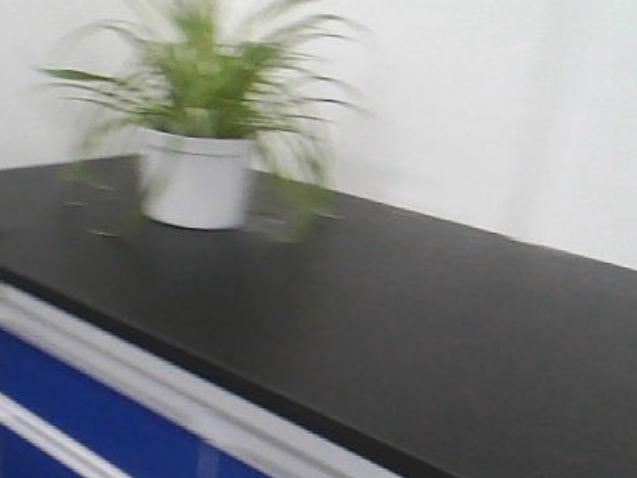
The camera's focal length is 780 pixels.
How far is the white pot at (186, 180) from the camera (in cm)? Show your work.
Actual span ≈ 15.5 cm
Edge pixels: (141, 176), (248, 186)
Span in pixels = √((248 - 141)² + (186 - 176)²) = 107 px
Distance from the camera = focal length × actual span / span in pixels = 780 × 15.5 / 107 = 113.0 cm
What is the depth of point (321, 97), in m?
1.431
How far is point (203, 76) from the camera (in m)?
1.077
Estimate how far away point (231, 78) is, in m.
1.078
